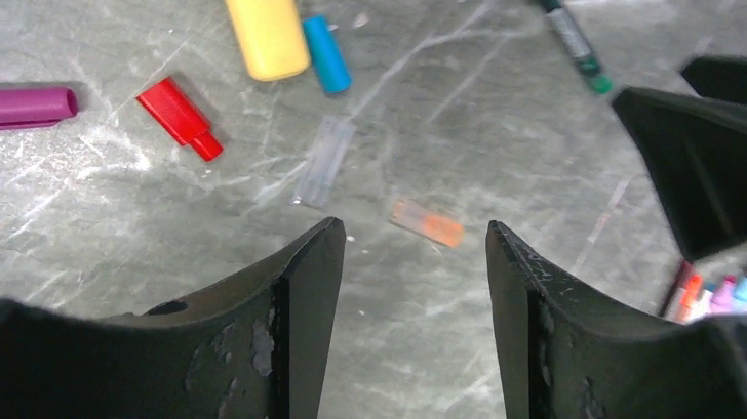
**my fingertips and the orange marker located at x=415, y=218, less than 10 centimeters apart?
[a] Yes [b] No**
a

